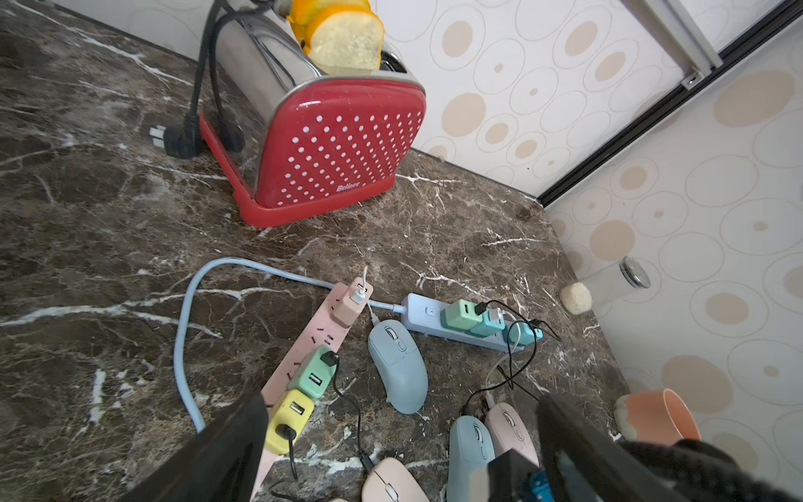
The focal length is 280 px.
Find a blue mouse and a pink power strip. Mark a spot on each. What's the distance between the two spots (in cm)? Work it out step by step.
Blue mouse: pixel (391, 346), depth ≈ 35.3 cm
Pink power strip: pixel (322, 331), depth ≈ 32.2 cm
Gap across the image ≈ 8.3 cm
Depth gap = 35.3 − 32.2 = 3.1 cm
Total distance = √(gap across the image² + depth gap²) = √(8.3² + 3.1²) = 8.9 cm
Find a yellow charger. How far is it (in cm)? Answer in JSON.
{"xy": [291, 412], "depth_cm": 23.1}
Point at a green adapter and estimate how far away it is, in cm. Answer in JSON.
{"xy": [313, 375], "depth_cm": 25.3}
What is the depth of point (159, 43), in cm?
46.6
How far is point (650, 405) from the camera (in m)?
0.503
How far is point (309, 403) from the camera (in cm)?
24.2
